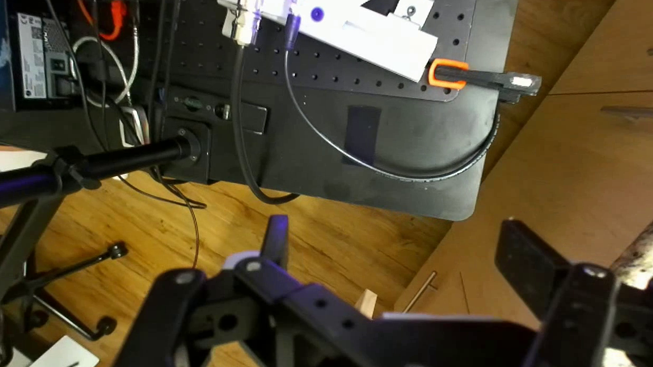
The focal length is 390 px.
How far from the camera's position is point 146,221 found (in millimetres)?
1477

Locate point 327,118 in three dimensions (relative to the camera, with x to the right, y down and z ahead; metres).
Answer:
(0.001, -0.082, 0.491)

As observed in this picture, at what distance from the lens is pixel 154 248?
4.897ft

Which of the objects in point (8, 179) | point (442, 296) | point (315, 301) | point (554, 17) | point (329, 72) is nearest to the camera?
point (315, 301)

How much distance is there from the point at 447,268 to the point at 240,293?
0.925 meters

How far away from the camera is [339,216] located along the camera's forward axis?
126.8 centimetres

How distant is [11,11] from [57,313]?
1446mm

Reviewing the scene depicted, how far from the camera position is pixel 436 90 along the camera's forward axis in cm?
43.7

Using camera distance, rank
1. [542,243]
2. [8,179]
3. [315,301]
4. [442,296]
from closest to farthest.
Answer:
[315,301] < [542,243] < [8,179] < [442,296]

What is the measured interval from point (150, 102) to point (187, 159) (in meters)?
0.087

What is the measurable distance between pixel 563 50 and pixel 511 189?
0.497 m

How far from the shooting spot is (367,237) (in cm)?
126.2

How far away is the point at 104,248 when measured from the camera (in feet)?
5.071

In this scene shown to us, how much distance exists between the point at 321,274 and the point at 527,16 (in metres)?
1.006

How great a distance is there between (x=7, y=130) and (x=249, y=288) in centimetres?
69.8

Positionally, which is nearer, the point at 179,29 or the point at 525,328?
the point at 525,328

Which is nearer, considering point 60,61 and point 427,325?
point 427,325

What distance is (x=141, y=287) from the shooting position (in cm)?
154.4

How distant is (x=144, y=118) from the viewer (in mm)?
525

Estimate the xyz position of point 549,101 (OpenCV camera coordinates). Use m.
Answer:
(0.584, -0.214, 1.014)

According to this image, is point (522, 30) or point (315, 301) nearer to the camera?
point (315, 301)

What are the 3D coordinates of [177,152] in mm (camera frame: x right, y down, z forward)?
(-193, -40, 502)

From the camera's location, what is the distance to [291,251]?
1.340 metres
